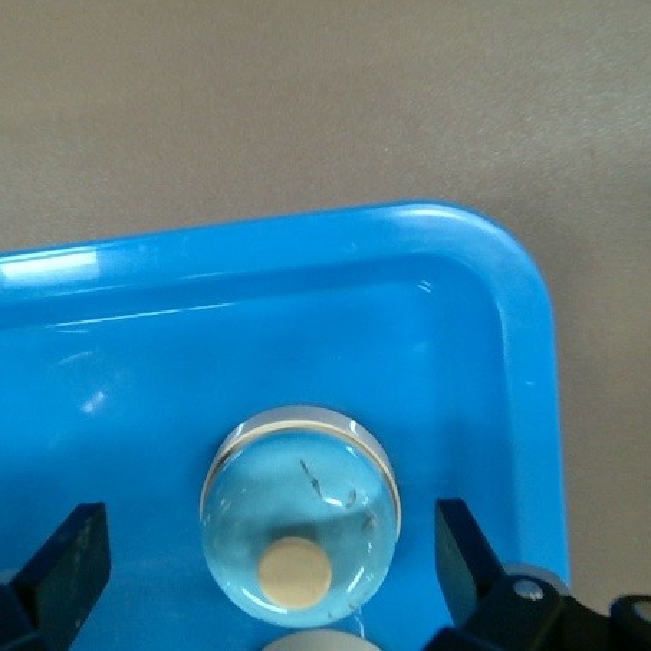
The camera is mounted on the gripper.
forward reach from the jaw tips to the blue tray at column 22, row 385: 3 cm
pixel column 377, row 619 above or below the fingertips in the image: below
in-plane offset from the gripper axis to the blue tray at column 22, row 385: 9 cm to the left, 3 cm up
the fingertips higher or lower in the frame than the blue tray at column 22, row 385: lower
